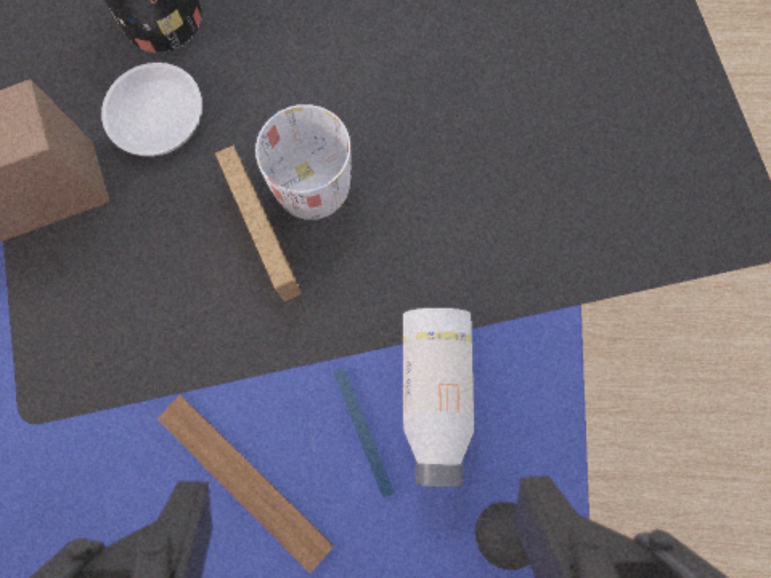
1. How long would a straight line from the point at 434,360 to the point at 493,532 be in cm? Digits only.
11
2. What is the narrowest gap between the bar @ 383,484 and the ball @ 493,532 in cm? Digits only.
5
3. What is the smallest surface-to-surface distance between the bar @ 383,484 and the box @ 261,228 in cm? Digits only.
6
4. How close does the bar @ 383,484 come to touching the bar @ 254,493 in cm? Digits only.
4
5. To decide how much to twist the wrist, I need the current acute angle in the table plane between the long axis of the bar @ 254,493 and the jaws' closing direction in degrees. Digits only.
43
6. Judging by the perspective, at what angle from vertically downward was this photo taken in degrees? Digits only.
13
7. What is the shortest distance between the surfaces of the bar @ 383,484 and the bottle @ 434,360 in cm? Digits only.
2
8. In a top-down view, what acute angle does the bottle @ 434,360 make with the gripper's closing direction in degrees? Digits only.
88
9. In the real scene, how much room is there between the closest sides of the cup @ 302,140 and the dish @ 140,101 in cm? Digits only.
7
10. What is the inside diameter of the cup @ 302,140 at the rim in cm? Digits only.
6
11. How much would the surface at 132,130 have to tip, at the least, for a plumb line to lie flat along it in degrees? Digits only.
89
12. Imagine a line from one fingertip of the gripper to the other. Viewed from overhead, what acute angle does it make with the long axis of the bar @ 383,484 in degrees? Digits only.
69
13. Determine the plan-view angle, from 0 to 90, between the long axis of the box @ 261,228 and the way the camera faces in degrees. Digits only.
28
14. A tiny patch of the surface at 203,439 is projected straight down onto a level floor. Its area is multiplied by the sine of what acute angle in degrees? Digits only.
90
